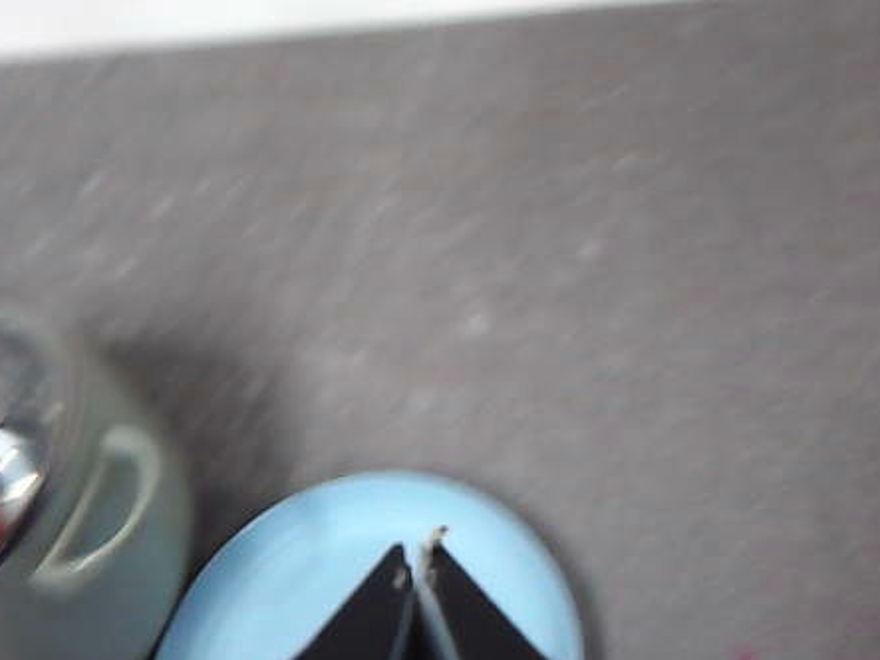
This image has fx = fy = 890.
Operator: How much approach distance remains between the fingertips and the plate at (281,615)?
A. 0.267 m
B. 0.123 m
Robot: A. 0.267 m
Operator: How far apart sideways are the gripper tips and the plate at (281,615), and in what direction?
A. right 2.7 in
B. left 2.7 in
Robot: B. left 2.7 in
